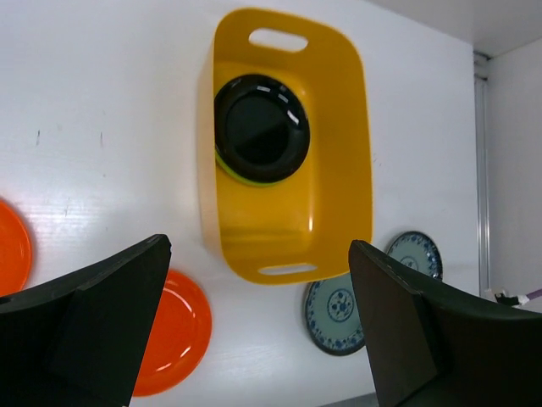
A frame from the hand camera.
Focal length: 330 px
Operator: What is the depth separation between point <466, 362> and point <382, 395>, the farther of the two? Roughly is fine. Tell me briefly.
Robot: The distance from the camera to point <382, 395> exceeds that to point <466, 362> by 4 centimeters.
Operator: What is the depth separation between point <218, 110> and point <479, 147>, the farther of the two? Roughly is fine. Tell me briefly.
Robot: The distance from the camera to point <479, 147> exceeds that to point <218, 110> by 32 centimeters.
Operator: What is the depth separation between point <142, 90> and point <474, 46>, the farther of the two? Roughly is fine. Tell me briefly.
Robot: The distance from the camera to point <474, 46> exceeds that to point <142, 90> by 32 centimeters.
Operator: Does point <511, 235> lie beyond 30 centimeters of the camera? Yes or no?
Robot: yes
Operator: Give the 3D distance separating point <511, 235> and point <142, 90>. Roughly is fine. Tell me briefly.
Robot: The estimated distance from point <142, 90> to point <511, 235> is 80 centimeters.
